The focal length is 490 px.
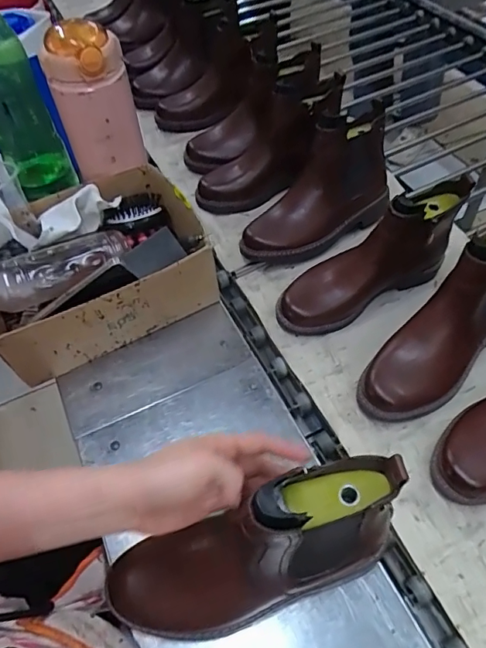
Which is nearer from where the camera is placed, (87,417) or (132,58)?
(87,417)

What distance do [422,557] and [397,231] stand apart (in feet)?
1.15

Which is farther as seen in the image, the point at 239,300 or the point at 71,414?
the point at 239,300

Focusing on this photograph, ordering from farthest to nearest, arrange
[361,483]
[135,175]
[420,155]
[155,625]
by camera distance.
[420,155], [135,175], [155,625], [361,483]

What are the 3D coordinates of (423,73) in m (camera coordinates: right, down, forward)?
(0.386, -0.536, 1.046)

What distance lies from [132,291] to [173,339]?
102mm

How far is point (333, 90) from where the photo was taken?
28.65 inches

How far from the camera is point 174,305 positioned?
0.61 meters

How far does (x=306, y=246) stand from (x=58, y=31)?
0.41 meters

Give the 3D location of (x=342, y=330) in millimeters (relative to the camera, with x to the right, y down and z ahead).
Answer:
(132, 9, 650)

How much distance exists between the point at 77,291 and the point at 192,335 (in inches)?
6.27

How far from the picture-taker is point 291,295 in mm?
641

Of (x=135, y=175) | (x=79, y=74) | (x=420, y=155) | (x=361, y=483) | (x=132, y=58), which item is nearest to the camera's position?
(x=361, y=483)

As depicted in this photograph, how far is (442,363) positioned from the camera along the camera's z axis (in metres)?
0.55

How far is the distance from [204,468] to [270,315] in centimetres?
34.4

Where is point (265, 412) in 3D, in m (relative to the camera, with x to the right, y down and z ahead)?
(0.025, 0.102, 0.561)

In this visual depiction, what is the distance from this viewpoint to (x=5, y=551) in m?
0.34

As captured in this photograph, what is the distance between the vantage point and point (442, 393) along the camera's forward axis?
1.809ft

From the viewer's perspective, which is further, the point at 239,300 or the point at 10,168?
the point at 239,300

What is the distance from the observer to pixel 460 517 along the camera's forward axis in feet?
1.65

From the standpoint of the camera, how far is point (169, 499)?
0.34m

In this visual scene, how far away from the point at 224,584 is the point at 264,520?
12.5 centimetres

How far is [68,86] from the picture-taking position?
0.57 m
